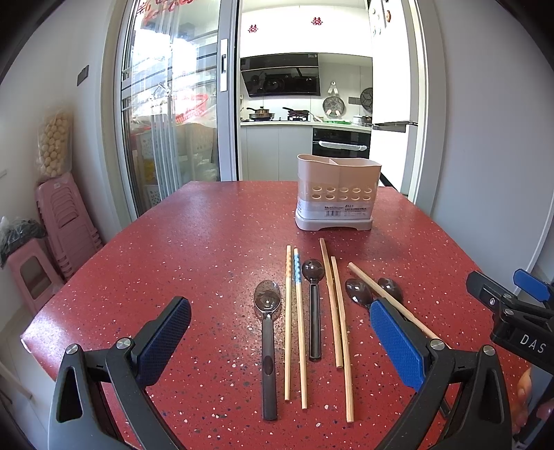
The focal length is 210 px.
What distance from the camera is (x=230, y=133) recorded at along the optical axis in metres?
0.676

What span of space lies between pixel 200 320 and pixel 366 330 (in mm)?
183

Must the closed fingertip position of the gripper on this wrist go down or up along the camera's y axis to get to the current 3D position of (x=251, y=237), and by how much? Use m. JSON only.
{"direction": "up", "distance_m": 0.033}

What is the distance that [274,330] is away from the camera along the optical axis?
0.209 m

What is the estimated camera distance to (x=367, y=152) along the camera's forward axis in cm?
181.1

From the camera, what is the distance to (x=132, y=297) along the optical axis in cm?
23.4

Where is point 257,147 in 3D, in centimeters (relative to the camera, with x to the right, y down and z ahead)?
(-23.4, -93.0, 208.4)

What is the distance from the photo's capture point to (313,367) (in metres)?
0.168

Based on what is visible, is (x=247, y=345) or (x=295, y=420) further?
(x=247, y=345)

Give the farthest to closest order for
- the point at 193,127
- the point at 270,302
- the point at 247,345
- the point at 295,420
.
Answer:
the point at 193,127 > the point at 270,302 > the point at 247,345 > the point at 295,420

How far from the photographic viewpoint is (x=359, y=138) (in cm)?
178.4

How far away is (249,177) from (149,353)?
2.336 m

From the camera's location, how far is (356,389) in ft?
0.470

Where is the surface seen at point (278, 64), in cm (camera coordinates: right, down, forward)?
(-1.1, -186.0, 176.5)

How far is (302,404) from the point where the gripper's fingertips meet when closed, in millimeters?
104

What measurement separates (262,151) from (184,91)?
1500 mm

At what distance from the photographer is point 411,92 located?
1.684 ft

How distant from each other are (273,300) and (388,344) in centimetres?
16.4

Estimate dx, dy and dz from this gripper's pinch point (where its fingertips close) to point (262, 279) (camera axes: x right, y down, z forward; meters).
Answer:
(-0.022, 0.022, 0.149)

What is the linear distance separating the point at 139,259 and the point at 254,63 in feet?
7.998

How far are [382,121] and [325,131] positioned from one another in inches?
36.02

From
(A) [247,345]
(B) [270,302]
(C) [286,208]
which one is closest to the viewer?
(A) [247,345]

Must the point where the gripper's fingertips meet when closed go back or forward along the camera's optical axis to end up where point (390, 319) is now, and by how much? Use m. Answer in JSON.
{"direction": "back", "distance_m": 0.048}

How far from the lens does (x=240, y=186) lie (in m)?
0.660

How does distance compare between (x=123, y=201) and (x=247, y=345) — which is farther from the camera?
(x=123, y=201)

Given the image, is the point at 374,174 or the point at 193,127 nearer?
the point at 374,174

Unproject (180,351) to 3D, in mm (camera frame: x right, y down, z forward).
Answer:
(-100, 116, 176)
